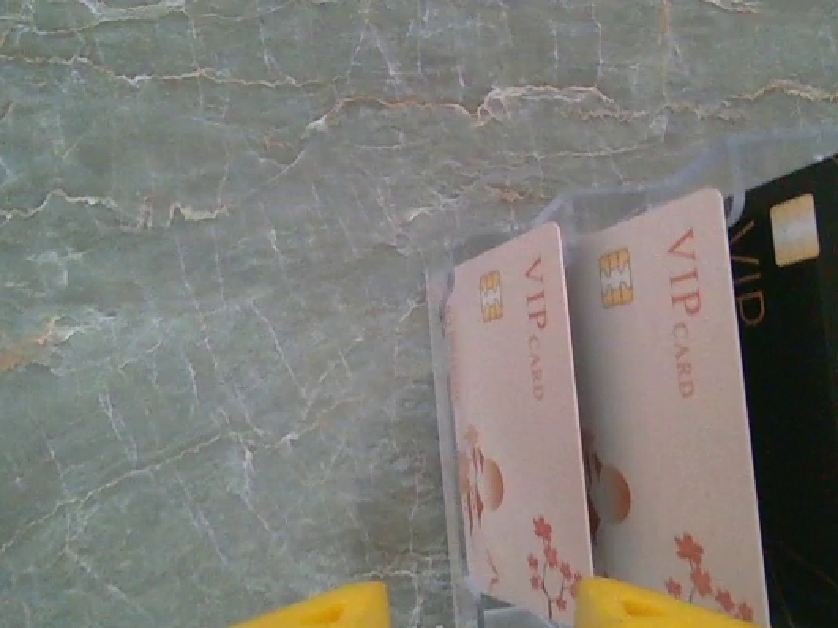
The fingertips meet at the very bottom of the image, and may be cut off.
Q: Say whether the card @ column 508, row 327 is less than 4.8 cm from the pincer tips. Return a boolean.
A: false
